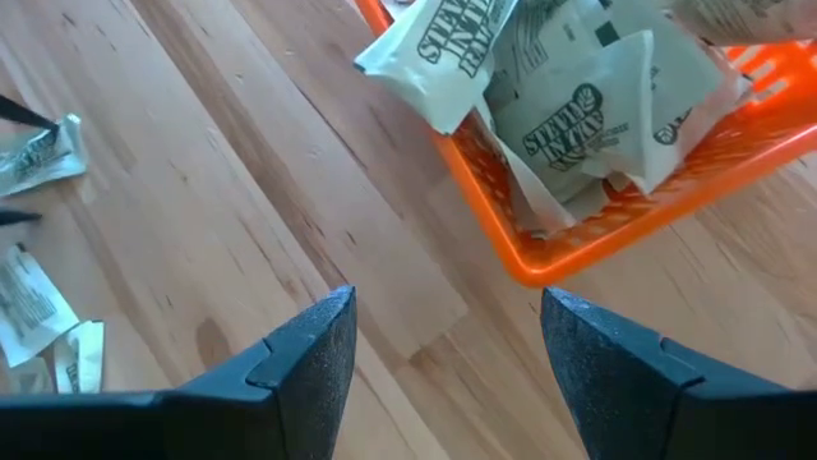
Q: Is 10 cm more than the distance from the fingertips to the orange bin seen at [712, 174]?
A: yes
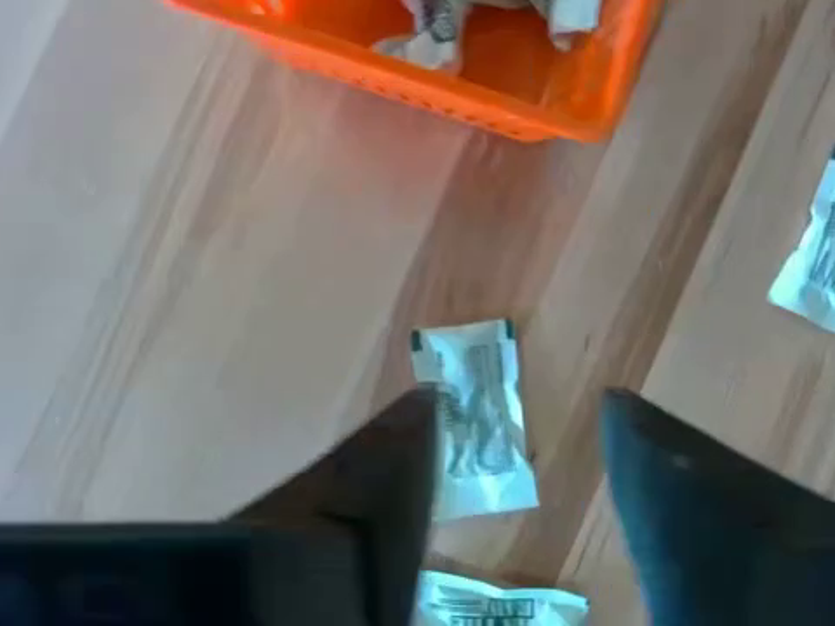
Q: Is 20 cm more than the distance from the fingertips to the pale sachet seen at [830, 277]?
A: yes
